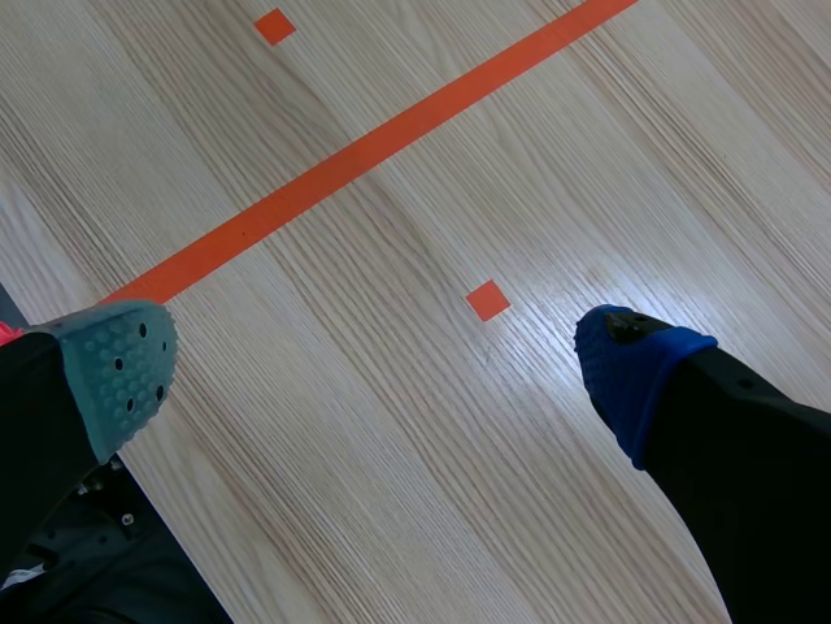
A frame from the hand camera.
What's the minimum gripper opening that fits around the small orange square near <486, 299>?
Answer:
around 20 mm
